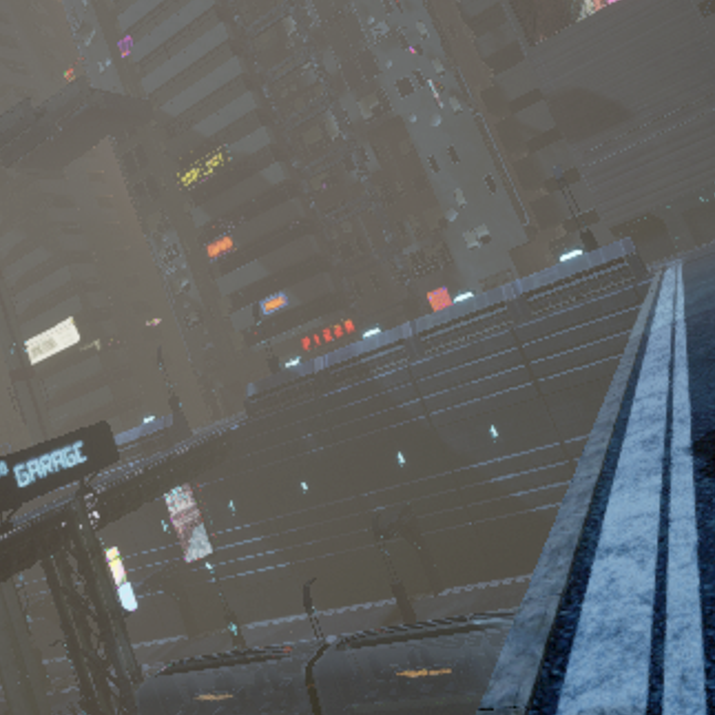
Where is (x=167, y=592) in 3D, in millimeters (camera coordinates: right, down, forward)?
(-12761, 15066, 47768)

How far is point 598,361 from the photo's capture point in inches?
1421

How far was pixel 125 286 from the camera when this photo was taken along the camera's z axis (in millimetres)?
69819

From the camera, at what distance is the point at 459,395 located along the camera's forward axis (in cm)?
3903

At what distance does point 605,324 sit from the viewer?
35590 millimetres

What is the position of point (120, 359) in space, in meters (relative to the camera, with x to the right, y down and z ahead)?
(-22.93, -0.03, 66.34)

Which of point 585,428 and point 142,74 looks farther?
point 142,74

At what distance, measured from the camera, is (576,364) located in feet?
120

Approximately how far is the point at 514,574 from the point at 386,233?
22918 mm

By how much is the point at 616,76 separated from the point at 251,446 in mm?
31699

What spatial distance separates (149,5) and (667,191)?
1606 inches

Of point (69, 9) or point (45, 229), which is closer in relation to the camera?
point (69, 9)

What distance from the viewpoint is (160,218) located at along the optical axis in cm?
5806

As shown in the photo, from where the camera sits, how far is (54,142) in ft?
177

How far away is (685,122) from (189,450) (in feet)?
114

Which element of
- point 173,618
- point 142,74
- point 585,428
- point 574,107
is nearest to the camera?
point 585,428

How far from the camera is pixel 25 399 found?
186 ft

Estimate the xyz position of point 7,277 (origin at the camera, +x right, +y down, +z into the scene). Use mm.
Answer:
(-35352, -8133, 67142)

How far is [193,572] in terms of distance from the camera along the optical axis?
48393 mm

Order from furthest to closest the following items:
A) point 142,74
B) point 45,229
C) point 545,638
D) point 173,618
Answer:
point 45,229, point 142,74, point 173,618, point 545,638

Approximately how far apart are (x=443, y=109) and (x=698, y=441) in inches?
1784

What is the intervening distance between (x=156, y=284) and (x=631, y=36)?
50940mm
